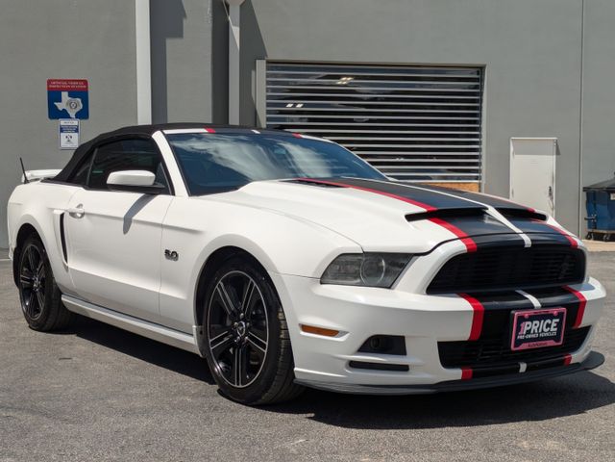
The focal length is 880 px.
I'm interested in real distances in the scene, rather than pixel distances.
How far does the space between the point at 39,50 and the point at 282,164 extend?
842 centimetres

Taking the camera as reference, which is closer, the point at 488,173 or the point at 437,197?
the point at 437,197

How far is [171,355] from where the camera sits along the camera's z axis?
5.56 metres

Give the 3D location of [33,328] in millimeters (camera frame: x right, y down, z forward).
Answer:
(-1996, 709, 6398)

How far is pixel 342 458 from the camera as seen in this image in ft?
11.6

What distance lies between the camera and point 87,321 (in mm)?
6801

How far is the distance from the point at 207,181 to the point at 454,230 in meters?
1.59

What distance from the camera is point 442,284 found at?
12.8ft

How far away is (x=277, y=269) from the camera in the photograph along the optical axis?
158 inches

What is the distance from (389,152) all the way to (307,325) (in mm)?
11801

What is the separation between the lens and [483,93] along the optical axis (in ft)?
50.2

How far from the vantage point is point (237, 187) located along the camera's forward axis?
192 inches

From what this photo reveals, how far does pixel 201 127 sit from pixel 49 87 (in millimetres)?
7798

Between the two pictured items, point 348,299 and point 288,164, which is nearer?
point 348,299

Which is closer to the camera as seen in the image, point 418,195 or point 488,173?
point 418,195

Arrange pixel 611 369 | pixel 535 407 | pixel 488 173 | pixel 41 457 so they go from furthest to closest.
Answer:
pixel 488 173 > pixel 611 369 > pixel 535 407 > pixel 41 457

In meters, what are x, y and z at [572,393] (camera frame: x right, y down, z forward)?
(1.40, 0.85, 4.64)

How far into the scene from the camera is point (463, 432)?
388 cm

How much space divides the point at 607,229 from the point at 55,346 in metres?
11.6

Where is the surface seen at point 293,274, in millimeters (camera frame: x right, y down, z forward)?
(-62, 196, 3936)

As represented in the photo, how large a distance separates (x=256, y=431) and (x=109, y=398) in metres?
0.99

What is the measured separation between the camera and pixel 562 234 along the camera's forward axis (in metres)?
4.35

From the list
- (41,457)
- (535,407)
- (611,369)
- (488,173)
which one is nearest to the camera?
(41,457)
